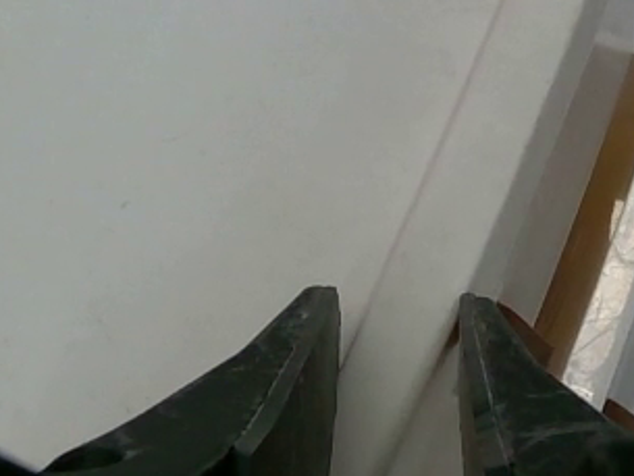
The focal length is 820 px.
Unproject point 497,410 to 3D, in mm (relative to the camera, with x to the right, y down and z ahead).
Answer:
(20, 19, 89)

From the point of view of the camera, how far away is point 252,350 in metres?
0.114

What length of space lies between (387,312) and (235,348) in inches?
1.43

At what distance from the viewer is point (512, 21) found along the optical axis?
6.16 inches

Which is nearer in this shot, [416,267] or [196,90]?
[416,267]

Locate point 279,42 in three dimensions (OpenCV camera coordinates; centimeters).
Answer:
(-0.8, -4.4, 18.5)

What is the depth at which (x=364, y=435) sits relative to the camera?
0.138 meters

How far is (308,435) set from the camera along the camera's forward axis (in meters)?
0.109

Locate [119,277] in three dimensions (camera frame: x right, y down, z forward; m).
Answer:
(-0.041, 0.008, 0.178)

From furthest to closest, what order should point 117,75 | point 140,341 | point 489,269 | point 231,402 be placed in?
point 117,75
point 140,341
point 489,269
point 231,402

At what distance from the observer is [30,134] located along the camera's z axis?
0.196 metres

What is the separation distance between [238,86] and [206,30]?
0.058 feet

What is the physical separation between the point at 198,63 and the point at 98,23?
0.097 ft

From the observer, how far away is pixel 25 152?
7.67 inches

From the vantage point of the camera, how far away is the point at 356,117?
17.3cm

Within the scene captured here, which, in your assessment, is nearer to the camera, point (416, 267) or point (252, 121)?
point (416, 267)

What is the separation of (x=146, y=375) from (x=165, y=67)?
0.070 m

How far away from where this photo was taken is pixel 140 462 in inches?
2.97

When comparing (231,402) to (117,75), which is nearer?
(231,402)

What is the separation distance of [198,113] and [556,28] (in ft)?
0.261

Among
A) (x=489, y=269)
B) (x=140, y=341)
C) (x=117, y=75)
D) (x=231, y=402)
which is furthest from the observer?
(x=117, y=75)

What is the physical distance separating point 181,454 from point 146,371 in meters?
0.093

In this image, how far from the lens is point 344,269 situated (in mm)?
164
